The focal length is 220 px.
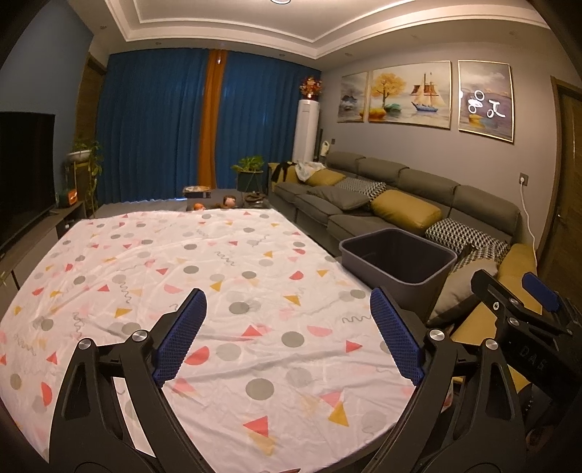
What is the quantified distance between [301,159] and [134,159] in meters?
2.635

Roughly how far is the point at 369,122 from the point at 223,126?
2117 millimetres

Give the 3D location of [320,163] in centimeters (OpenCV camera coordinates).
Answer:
(43.7, -95.0, 297.6)

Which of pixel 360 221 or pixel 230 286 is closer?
pixel 230 286

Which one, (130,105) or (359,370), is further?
(130,105)

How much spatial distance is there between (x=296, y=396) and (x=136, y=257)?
431 mm

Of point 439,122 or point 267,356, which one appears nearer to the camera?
point 267,356

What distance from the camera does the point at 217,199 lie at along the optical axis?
1750mm

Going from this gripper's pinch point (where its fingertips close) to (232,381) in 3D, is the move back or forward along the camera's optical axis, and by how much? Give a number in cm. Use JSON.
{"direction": "forward", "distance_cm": 8.0}

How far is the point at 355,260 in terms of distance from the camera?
17.99 inches

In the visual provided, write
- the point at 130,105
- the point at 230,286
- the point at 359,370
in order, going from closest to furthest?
the point at 359,370 → the point at 230,286 → the point at 130,105

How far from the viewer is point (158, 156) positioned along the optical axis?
2748mm

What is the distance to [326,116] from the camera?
333.4cm

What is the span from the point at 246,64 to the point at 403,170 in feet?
9.335

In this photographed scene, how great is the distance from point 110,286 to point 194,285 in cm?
17.4

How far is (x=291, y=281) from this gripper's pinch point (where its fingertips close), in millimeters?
303

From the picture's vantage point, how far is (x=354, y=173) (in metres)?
2.633

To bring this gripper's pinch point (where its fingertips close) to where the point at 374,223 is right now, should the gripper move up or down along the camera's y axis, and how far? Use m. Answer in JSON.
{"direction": "up", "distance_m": 0.108}

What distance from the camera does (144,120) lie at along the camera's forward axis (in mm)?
2446

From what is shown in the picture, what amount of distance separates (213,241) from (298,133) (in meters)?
3.269

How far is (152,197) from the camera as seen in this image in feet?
9.538

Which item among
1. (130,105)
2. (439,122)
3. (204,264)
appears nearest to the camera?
(204,264)

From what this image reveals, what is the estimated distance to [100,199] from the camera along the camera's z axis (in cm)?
249.0

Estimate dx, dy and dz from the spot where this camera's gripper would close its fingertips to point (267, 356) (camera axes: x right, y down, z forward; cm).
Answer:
(-2.7, 12.7, 12.4)

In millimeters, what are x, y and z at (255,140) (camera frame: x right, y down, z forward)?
(-538, -1466, 3311)

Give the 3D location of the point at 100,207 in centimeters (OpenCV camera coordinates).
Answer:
(-284.8, -37.6, 244.0)

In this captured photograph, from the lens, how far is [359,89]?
8.394ft
